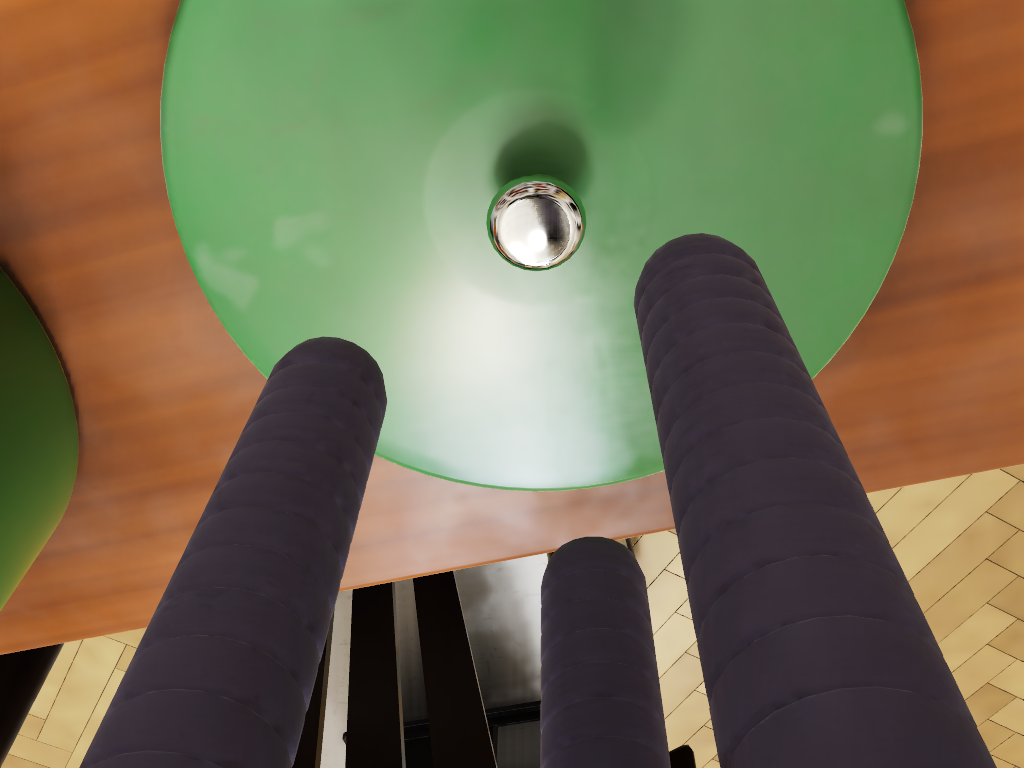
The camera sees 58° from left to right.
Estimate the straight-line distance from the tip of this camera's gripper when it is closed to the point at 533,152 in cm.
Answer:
8.1

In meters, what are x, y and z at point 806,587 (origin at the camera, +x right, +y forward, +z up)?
(0.021, 0.064, -0.014)

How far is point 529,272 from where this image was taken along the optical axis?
0.216 m

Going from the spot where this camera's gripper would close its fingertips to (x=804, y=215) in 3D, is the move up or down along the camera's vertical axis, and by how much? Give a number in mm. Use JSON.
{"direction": "up", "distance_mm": 41}

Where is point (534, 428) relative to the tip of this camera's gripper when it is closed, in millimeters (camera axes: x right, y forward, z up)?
(2, 100, -8)

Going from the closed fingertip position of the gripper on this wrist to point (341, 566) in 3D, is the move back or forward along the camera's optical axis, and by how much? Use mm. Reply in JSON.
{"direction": "back", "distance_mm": 38}

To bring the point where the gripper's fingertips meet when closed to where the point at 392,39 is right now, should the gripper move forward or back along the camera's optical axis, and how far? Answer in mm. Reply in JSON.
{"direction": "forward", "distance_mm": 49}

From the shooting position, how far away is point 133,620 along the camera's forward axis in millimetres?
308

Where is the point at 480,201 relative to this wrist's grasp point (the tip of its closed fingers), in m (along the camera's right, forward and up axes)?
(-0.011, 0.067, 0.044)

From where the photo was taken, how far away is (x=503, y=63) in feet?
0.629

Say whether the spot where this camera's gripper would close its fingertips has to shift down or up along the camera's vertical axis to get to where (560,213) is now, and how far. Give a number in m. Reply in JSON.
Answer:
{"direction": "up", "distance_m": 0.039}

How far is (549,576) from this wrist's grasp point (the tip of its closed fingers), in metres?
0.027

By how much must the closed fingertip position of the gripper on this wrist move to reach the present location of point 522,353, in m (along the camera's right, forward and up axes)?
(-0.001, 0.088, 0.011)

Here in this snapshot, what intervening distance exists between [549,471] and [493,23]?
0.115 m

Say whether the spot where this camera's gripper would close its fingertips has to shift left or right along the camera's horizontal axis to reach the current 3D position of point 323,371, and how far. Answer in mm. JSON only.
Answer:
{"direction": "left", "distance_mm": 29}

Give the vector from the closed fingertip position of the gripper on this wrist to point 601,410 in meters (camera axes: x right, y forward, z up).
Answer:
(0.019, 0.097, -0.003)

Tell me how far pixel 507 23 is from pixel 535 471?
0.115 metres

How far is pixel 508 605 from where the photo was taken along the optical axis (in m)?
1.008

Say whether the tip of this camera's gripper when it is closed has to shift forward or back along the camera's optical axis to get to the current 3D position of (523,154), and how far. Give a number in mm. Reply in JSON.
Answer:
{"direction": "forward", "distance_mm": 61}

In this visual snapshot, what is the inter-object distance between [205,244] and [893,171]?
0.157 meters
